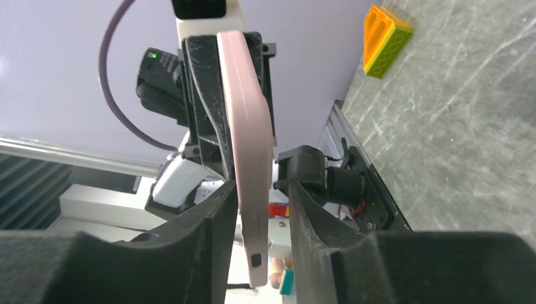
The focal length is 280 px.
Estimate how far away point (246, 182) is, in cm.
9.7
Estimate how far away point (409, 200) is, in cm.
35.8
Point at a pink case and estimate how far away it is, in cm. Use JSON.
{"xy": [248, 112], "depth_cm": 8.7}
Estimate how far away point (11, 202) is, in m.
2.47
